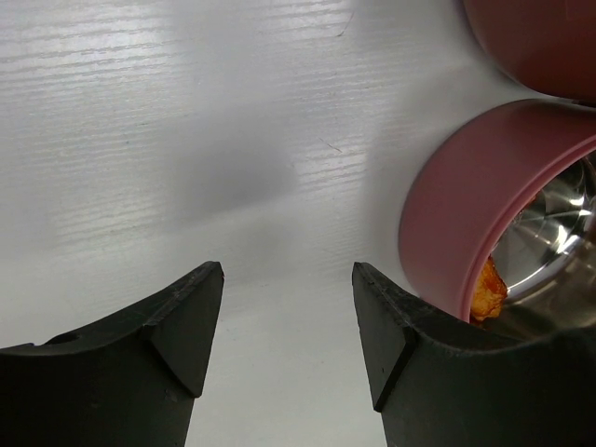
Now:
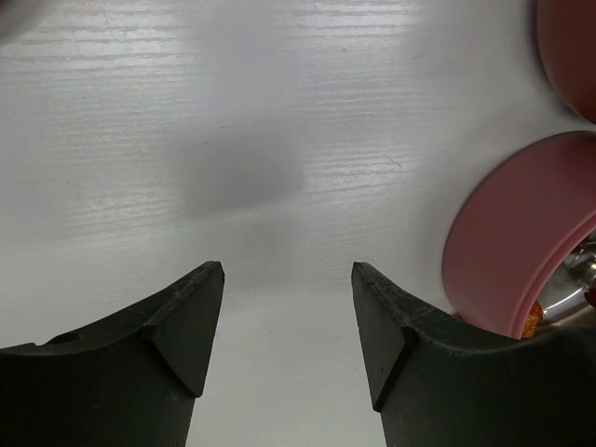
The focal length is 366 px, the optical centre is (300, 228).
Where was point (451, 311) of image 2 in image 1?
[416, 294]
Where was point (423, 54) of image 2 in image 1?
[346, 30]
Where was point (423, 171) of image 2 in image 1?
[365, 153]
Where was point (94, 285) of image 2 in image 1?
[36, 296]
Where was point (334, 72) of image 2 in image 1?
[254, 56]
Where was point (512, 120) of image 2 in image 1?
[452, 92]
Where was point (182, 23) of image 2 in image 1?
[84, 18]
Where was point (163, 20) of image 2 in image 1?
[62, 16]
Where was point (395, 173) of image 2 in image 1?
[335, 157]
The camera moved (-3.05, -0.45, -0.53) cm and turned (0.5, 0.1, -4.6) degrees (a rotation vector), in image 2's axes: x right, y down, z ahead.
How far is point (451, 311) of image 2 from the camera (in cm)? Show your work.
Match in image 1: (416, 294)
Lens distortion: small
Corrected for the turn = (416, 294) rotated by (-0.5, -0.1, 4.6) degrees = (410, 306)
Shift in x = 410 - 451 = -41 px
Pixels from centre = 410 - 300 = 110 px
Depth = (focal length * move right - pixels from centre * move ahead) / shift = (366 * (-3.05) - 110 * (-0.53)) / (-41) = (-1116.3 - (-58.3)) / (-41) = -1058 / (-41) = 25.8 cm
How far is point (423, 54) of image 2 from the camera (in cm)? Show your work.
Match in image 1: (346, 30)
Lens distortion: small
Corrected for the turn = (346, 30) rotated by (-0.5, -0.1, 4.6) degrees = (361, 38)
Shift in x = 361 - 423 = -62 px
Pixels from centre = 361 - 300 = 61 px
Depth = (focal length * move right - pixels from centre * move ahead) / shift = (366 * (-3.05) - 61 * (-0.53)) / (-62) = (-1116.3 - (-32.33)) / (-62) = -1083.97 / (-62) = 17.5 cm
